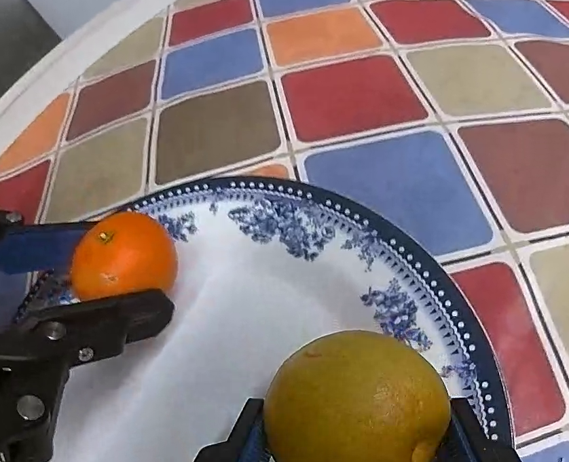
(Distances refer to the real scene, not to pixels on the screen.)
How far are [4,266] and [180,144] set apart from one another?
4.57 inches

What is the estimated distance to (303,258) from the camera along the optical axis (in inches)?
6.17

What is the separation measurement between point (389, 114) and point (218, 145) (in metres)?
0.088

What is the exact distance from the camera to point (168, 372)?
148mm

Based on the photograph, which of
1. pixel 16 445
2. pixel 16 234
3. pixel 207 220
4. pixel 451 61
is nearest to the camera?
pixel 16 445

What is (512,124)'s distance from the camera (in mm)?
186

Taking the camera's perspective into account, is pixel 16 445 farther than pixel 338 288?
No

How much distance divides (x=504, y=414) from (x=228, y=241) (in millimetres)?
120

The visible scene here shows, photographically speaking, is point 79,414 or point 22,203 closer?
point 79,414

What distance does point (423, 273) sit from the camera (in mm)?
137

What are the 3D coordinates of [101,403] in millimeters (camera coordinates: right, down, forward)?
(-76, 65, 147)

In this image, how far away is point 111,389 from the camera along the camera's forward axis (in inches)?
5.89

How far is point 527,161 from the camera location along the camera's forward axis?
172 millimetres

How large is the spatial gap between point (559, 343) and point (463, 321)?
0.141 ft

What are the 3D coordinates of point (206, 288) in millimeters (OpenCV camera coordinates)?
(-31, 22, 162)

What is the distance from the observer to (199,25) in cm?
30.3

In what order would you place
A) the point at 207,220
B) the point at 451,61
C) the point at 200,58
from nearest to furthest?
the point at 207,220 → the point at 451,61 → the point at 200,58

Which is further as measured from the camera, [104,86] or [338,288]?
[104,86]

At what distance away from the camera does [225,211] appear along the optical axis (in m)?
0.174

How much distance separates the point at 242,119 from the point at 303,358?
156 millimetres

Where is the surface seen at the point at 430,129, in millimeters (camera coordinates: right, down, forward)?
(69, -52, 193)

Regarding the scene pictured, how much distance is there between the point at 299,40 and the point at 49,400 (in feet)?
0.813

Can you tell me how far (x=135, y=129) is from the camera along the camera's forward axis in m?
0.241
